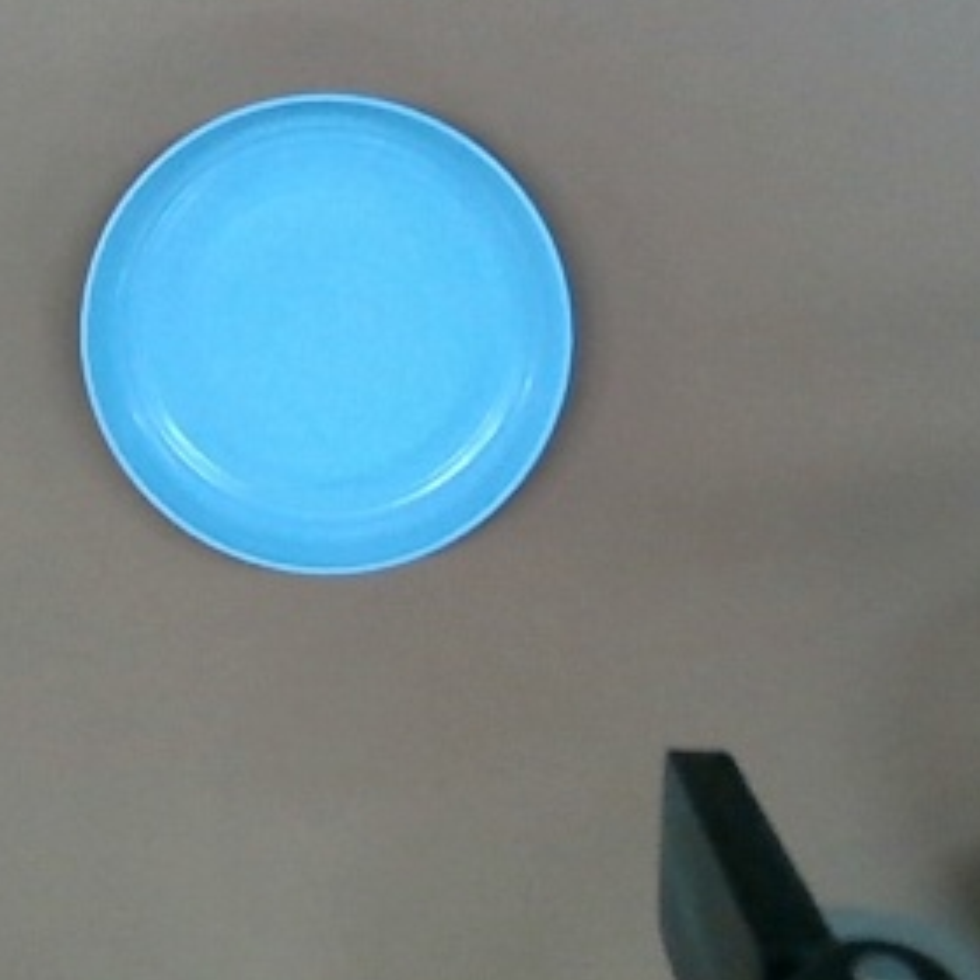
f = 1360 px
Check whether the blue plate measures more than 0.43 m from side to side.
no

